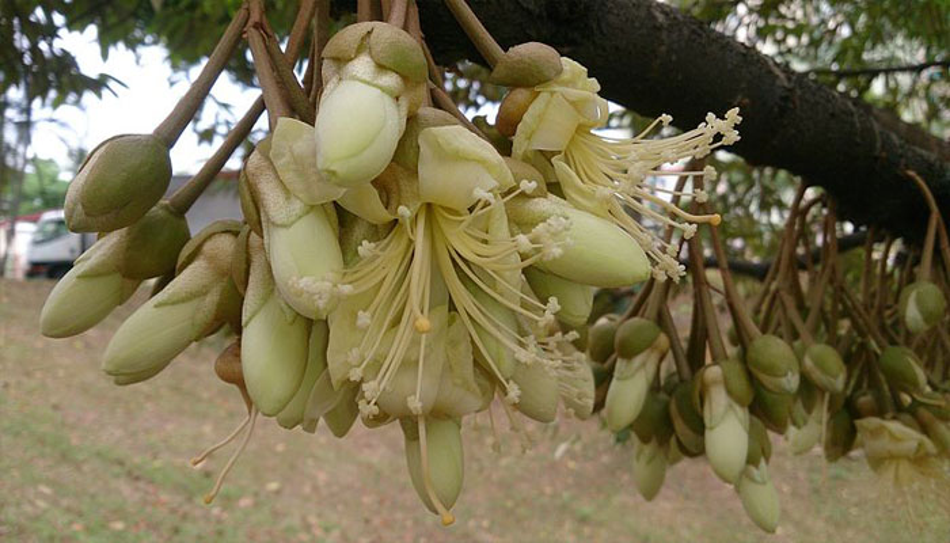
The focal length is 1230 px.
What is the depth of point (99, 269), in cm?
31.2
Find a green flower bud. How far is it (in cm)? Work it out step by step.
Position in the image: (270, 338)
Opposite edges: (255, 235), (280, 412)
Apparent size = sqrt((280 - 255)^2 + (412 - 235)^2) = 179 px
Actual size ≈ 4.2 cm
Depth = focal length * actual size / apparent size = 1230 * 4.2 / 179 = 28.9 cm
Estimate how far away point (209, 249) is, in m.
0.304
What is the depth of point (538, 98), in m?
0.298
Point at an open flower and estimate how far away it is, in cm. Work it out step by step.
Position in the image: (615, 159)
Opposite edges: (515, 94), (715, 221)
Apparent size = sqrt((715 - 515)^2 + (221 - 94)^2) = 237 px
Actual size ≈ 6.0 cm
Depth = focal length * actual size / apparent size = 1230 * 6.0 / 237 = 31.1 cm
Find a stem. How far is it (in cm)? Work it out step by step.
Position in the image: (215, 162)
Opposite edges: (174, 211), (262, 98)
Apparent size = sqrt((262 - 174)^2 + (211 - 98)^2) = 143 px
Actual size ≈ 3.7 cm
Depth = focal length * actual size / apparent size = 1230 * 3.7 / 143 = 31.8 cm
